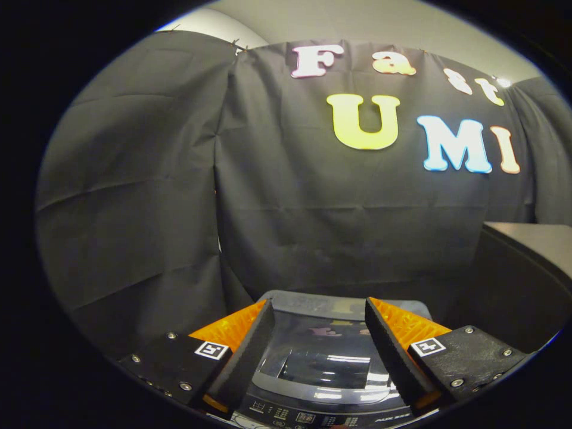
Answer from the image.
Input: depth from camera for the spot at pixel <428, 138>
Report lengths in inches.
Output: About 24.4 inches.
Input: Checking: how far is the spot at pixel <215, 197> from the black cloth near <304, 226> in inches?
Output: About 14.8 inches.
Input: In three-dimensional space, how far apart are the spot at pixel <428, 138> and the spot at pixel <202, 158> in inches?
Output: About 36.6 inches.
Input: Is the spot at pixel <344, 233> less than 68 inches out from the lens?
Output: Yes.
